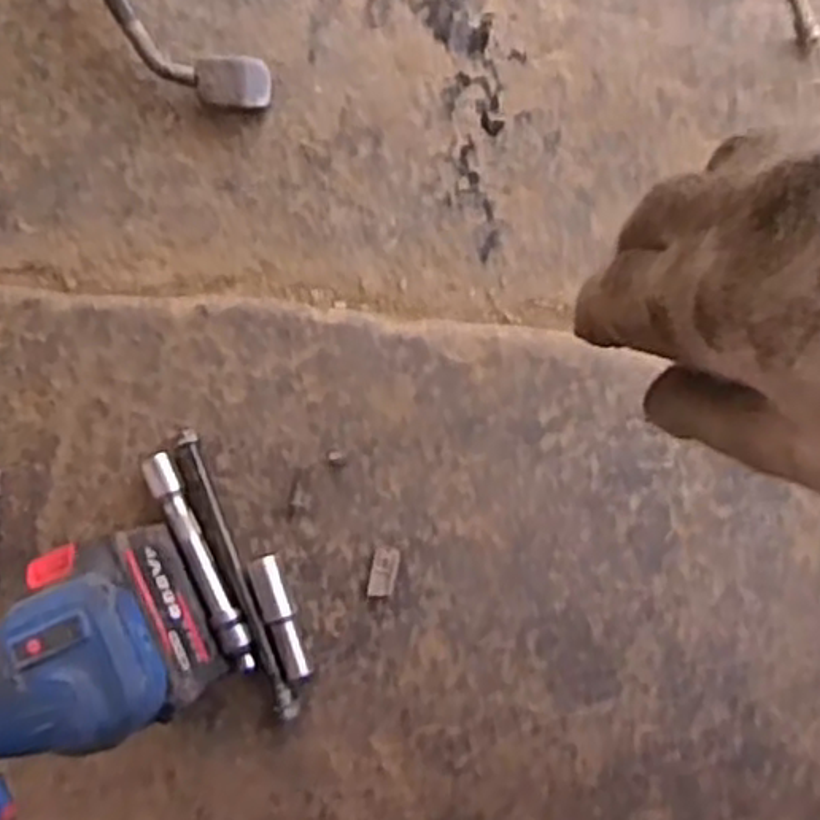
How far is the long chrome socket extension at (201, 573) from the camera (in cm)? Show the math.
Endpoints: (152, 456), (248, 670)
Physical size ≈ 15.0 cm
Size in pixels = √((248 - 152)² + (670 - 456)²) = 235 px
Focal length ≈ 1000 px
Depth = focal length × physical size / size in pixels = 1000 × 15.0 / 235 = 63.8 cm
